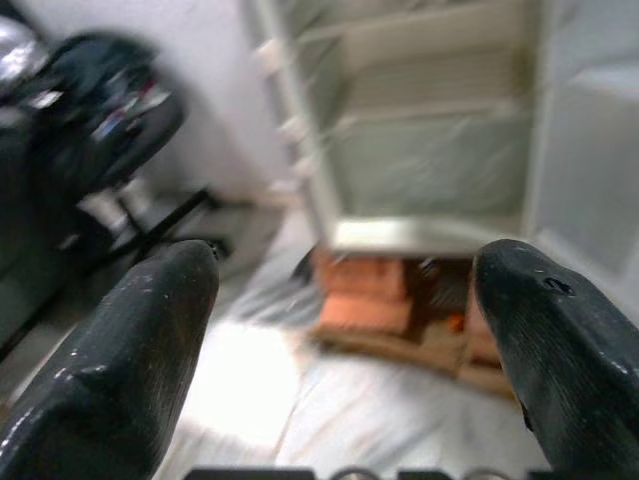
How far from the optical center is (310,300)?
107.0 cm

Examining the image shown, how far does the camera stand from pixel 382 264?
0.876 metres

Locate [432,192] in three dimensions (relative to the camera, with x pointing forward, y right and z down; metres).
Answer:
(0.821, 0.221, -0.097)

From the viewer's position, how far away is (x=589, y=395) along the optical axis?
6.1 centimetres

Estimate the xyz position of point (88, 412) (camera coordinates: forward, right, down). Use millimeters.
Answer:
(60, -35, 26)

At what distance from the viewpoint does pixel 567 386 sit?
0.215ft

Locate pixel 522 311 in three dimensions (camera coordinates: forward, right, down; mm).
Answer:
(78, 39, 14)

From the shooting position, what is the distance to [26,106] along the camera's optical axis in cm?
83.7

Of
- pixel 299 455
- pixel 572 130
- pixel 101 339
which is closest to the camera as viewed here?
pixel 101 339

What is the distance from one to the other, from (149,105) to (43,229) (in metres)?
0.409

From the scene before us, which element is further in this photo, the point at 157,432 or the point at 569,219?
the point at 569,219

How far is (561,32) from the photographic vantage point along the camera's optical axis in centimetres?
39.3

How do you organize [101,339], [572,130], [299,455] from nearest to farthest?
[101,339] → [572,130] → [299,455]

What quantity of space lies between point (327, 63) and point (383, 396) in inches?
27.20

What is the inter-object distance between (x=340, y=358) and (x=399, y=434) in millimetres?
209

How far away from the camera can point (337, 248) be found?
0.859m

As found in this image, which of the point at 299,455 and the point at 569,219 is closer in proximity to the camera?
the point at 569,219

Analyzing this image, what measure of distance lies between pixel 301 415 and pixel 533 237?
1.924 feet

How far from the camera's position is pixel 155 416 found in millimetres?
68

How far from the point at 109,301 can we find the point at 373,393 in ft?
2.810

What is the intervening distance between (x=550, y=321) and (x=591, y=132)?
0.454 m

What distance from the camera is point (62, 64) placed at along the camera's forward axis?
3.143 ft

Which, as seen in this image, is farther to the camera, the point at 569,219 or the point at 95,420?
the point at 569,219
